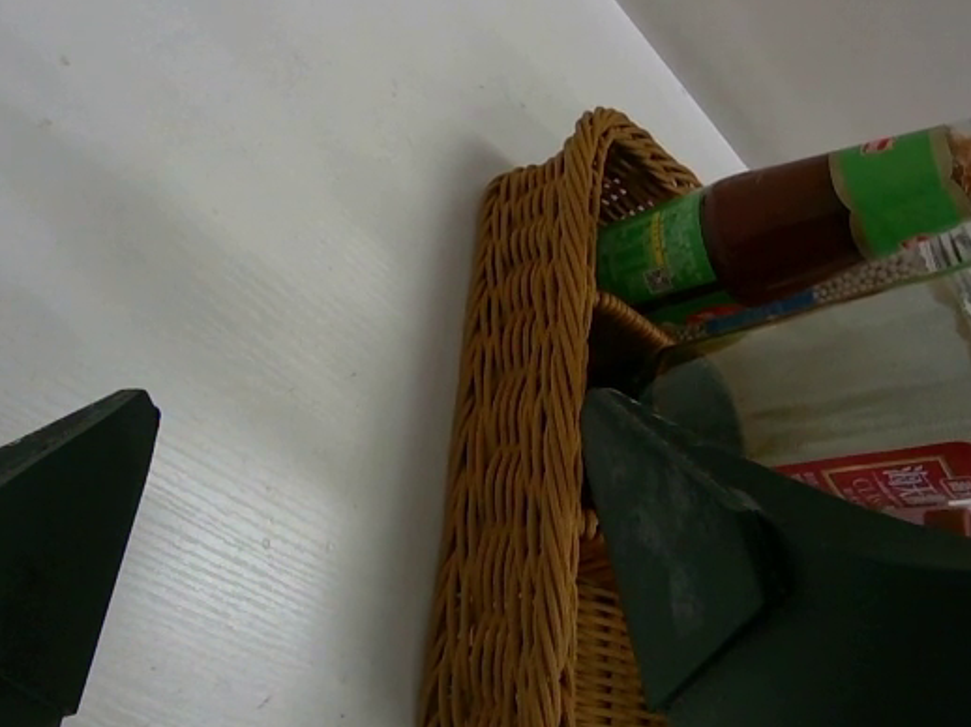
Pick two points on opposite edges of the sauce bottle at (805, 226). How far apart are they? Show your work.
True span ≈ 4.4 cm
Opposite edges: (790, 163), (819, 281)
Span in the image = √((819 − 790)² + (281 − 163)²) = 122 px
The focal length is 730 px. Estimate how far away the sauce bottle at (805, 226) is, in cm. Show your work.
Distance = focal length × true span / span in the image = 730 × 4.4 / 122 = 26.3 cm
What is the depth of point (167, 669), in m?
0.198
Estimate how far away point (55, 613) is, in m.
0.108
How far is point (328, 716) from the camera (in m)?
0.225
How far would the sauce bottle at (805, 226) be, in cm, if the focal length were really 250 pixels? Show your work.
Distance = focal length × true span / span in the image = 250 × 4.4 / 122 = 9.0 cm
